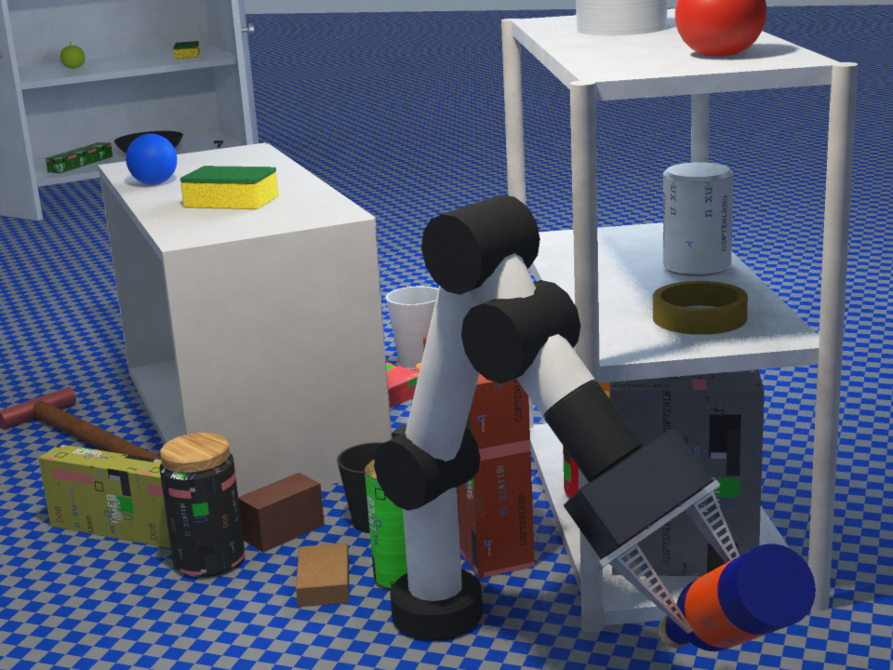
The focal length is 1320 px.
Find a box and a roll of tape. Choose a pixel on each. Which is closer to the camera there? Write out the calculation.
Box: at (105, 494), depth ~ 149.5 cm
Roll of tape: at (699, 316), depth ~ 125.2 cm
Compare the depths: 125.2 < 149.5
Closer to the camera: roll of tape
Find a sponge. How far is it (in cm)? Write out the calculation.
Location: (229, 187)
Edges: (181, 187), (277, 187)
Size in the image = 277 - 181 = 96 px
Physical size ~ 11.7 cm
Depth = focal length * physical size / size in the image = 1320 * 11.7 / 96 = 160.9 cm
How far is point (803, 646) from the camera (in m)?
1.241
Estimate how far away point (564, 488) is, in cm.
151.6
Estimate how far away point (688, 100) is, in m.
3.804
